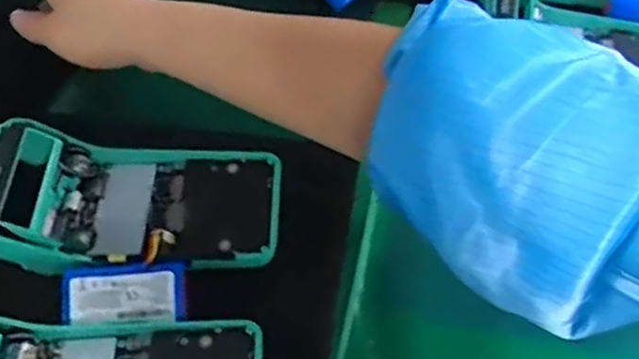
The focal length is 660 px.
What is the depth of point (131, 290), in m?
0.36
